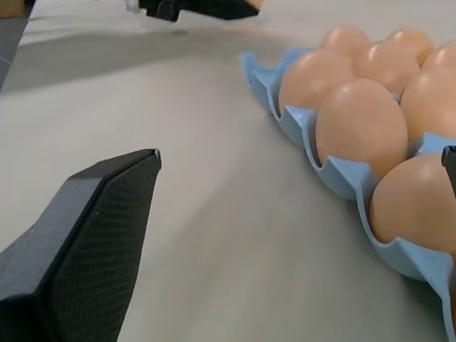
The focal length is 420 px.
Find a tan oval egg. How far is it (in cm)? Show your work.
Position in the image: (360, 127)
Edges: (318, 114), (406, 136)
Apparent size = sqrt((406 - 318)^2 + (136 - 114)^2) = 91 px
Actual size ≈ 4.0 cm
Distance = focal length * actual size / apparent size = 420 * 4.0 / 91 = 18.5 cm
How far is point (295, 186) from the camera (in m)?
0.21
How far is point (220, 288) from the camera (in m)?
0.15
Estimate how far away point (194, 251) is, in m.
0.16
